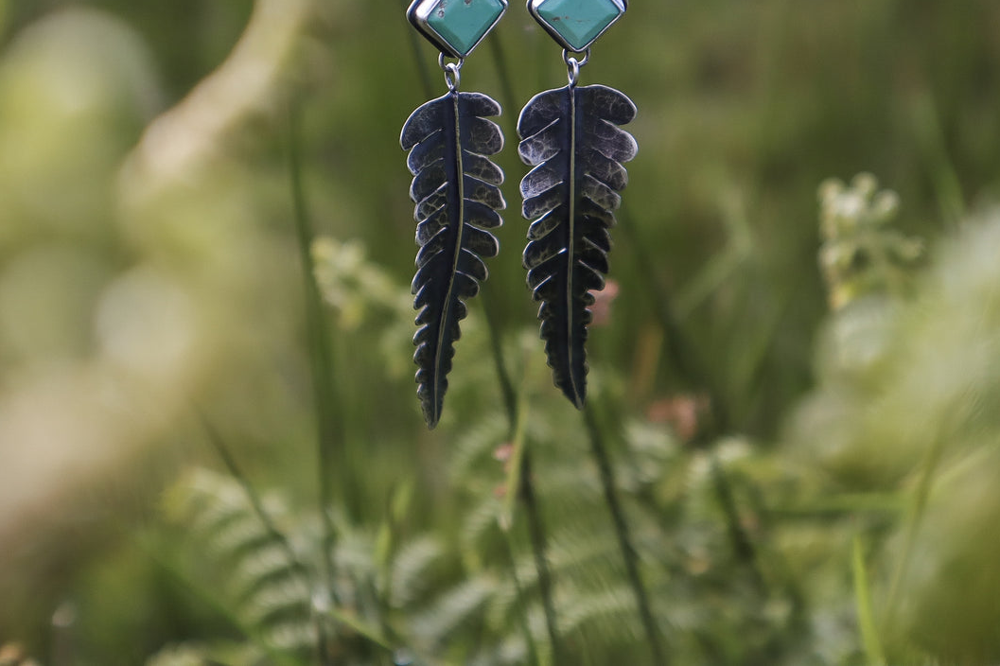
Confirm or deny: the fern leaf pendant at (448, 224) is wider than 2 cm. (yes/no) No.
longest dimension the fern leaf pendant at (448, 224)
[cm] 4.0
